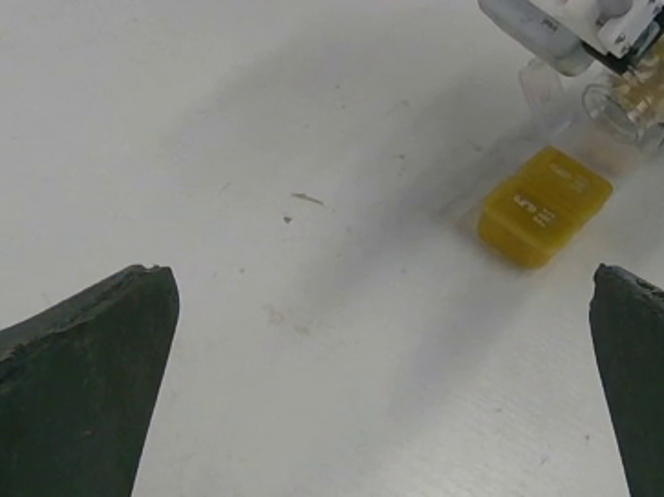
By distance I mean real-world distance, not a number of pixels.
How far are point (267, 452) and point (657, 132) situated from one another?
24.4 centimetres

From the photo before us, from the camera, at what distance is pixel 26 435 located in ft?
0.316

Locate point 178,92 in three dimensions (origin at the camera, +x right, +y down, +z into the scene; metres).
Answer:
(-0.083, -0.086, 0.391)

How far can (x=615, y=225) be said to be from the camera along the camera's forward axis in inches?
13.78

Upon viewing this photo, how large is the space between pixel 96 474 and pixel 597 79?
292mm

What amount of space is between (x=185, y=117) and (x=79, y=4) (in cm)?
12.2

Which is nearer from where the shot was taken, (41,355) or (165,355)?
(41,355)

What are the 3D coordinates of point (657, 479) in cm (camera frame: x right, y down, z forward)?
(5.1, 3.6, 11.1)

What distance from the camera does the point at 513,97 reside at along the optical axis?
0.404m

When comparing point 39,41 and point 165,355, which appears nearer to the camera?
point 165,355

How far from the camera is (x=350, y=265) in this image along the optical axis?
1.075 ft

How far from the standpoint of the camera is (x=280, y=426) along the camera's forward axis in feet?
0.923

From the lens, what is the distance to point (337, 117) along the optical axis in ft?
1.267

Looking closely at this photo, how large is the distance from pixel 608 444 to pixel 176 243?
7.95 inches

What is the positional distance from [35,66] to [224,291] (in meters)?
0.186

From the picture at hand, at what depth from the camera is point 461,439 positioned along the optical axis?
281 mm

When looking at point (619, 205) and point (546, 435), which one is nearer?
point (546, 435)

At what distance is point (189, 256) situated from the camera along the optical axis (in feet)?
1.071

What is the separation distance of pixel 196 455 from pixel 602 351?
0.584 feet

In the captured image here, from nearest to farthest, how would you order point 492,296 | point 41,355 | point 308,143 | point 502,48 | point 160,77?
point 41,355 → point 492,296 → point 308,143 → point 160,77 → point 502,48

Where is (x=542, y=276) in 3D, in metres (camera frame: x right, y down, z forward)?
(0.098, 0.013, 0.329)

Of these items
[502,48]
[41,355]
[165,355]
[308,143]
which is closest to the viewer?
[41,355]

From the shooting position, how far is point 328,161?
0.366m
